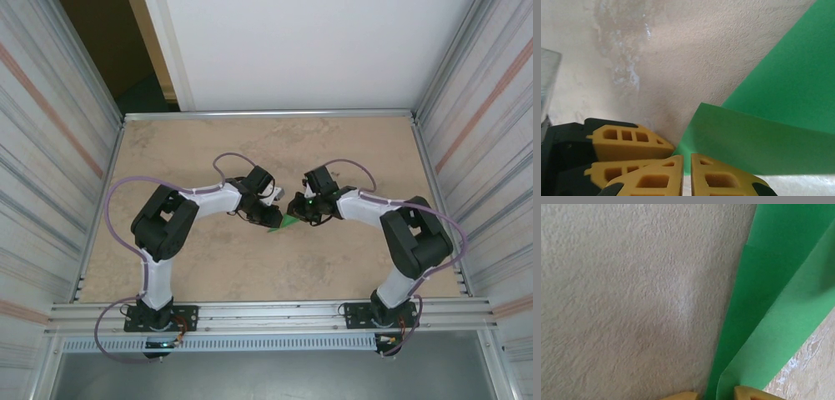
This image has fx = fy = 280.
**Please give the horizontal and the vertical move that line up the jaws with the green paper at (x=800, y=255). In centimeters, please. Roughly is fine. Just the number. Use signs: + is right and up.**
3, 4

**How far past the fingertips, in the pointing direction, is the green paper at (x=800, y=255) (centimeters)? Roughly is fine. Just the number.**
2

